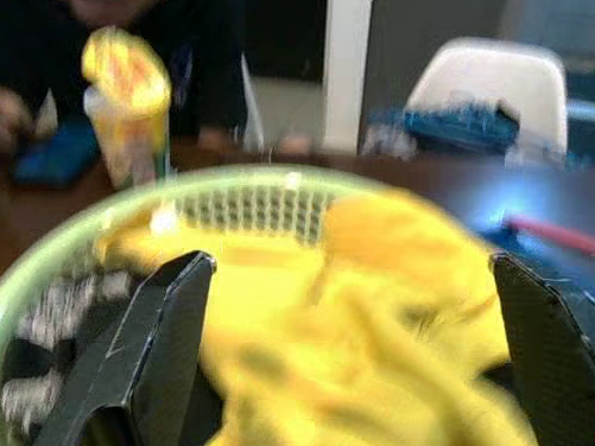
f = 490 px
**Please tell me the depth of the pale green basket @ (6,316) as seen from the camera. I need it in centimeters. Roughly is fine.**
25 cm

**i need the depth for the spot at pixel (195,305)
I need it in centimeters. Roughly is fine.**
10 cm

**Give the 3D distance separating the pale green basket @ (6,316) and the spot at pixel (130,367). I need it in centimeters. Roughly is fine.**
22 cm

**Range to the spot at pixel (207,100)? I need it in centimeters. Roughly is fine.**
81 cm

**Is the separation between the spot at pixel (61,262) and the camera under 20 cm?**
no

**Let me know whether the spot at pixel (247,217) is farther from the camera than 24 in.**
no

